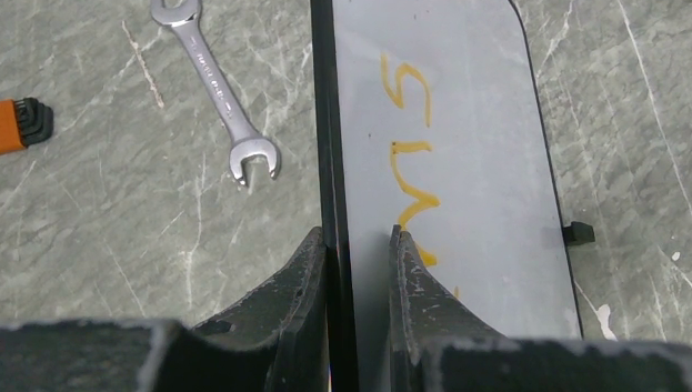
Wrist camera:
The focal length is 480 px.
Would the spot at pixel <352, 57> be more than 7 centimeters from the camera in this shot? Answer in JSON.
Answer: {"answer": true}
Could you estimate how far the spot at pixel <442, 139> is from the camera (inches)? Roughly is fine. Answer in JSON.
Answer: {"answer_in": 8}
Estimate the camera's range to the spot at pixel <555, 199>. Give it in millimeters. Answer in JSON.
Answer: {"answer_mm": 369}
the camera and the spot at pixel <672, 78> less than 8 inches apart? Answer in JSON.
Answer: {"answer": false}
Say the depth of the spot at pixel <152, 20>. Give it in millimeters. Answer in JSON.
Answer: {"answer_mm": 473}
